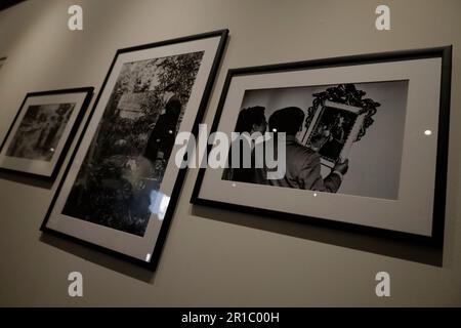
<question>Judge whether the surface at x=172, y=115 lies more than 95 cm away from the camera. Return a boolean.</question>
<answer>True</answer>
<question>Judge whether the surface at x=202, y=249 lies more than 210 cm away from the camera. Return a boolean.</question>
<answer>False</answer>
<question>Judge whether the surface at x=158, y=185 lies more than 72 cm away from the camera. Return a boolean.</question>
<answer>True</answer>
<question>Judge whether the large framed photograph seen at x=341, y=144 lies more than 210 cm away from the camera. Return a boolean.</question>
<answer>False</answer>
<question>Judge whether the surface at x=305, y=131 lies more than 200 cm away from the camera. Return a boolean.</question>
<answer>False</answer>
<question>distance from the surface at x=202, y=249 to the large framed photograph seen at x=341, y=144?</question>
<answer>57.5 cm</answer>
